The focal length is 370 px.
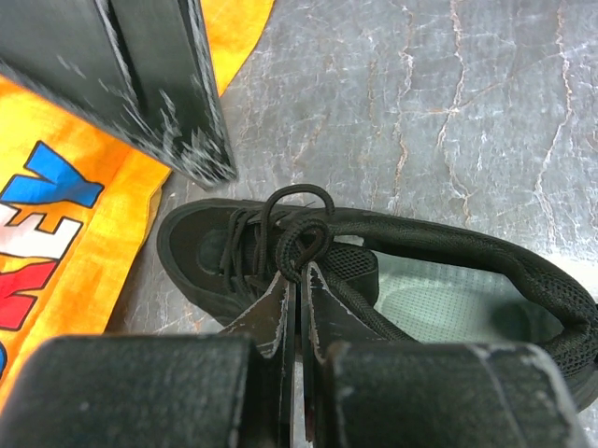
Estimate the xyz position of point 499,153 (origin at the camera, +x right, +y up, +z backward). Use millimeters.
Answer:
(136, 50, -253)

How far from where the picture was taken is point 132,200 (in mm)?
336

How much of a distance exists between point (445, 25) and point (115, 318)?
385mm

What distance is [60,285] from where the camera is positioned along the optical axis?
28.2 centimetres

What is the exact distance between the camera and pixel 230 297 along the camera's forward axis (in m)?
0.22

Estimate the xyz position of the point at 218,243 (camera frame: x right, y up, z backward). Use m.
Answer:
(-0.054, -0.011, -0.230)

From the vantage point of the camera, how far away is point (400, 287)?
0.21 meters

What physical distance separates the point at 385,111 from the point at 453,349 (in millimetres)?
285

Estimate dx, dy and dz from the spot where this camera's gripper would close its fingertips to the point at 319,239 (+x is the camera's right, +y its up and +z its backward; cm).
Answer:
(0.8, 1.2, -1.4)

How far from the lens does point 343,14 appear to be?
13.27 inches

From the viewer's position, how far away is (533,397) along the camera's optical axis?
0.03 m

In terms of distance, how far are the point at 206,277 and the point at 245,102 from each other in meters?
0.19

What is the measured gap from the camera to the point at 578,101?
244mm

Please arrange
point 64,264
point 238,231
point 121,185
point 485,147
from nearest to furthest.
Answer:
point 238,231
point 485,147
point 64,264
point 121,185

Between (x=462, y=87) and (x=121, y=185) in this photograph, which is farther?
(x=121, y=185)

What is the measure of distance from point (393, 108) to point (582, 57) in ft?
0.43

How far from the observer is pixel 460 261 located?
188mm

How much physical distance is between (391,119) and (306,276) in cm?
20.3

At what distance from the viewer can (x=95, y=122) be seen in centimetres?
10.2

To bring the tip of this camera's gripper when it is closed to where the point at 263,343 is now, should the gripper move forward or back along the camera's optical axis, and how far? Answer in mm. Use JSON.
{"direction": "back", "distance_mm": 76}

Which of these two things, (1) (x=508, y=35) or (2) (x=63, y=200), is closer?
(1) (x=508, y=35)

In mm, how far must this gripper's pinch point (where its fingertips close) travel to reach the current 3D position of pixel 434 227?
68

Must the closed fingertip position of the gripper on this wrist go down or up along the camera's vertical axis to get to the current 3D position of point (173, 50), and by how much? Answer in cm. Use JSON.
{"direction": "up", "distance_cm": 6.9}

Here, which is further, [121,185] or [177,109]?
[121,185]

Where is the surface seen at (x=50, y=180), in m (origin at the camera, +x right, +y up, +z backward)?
(-0.202, 0.036, -0.289)

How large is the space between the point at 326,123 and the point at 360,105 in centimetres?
3.1

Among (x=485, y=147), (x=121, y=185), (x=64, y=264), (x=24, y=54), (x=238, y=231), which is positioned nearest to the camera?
(x=24, y=54)
